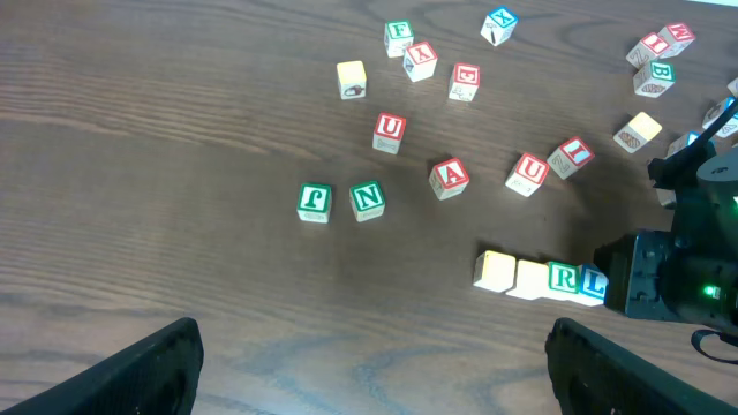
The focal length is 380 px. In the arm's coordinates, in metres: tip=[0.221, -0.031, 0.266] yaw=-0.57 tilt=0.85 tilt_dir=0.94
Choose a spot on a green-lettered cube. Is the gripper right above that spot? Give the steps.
Green-lettered cube: at (316, 195)
Where the gripper would land: (350, 357)
Offset right in the picture ≈ -0.038 m
Offset up in the picture ≈ 0.149 m
Picture right, in the arm's axes = (cos(yaw), sin(yaw)) = (cos(-0.57), sin(-0.57)) = (0.842, -0.540)
Picture up, in the arm's axes = (-sin(yaw), cos(yaw)) = (0.540, 0.842)
Move = offset right × picture right + offset up × picture up = -0.038 × (0.842, -0.540) + 0.149 × (0.540, 0.842) = (0.048, 0.146) m
Target = tip + move = (0.221, -0.031) + (0.048, 0.146) = (0.269, 0.115) m
Length of the move = √(0.048² + 0.146²) = 0.154 m
Lined up (within 0.02 m)? 0.154 ≥ 0.02, so no
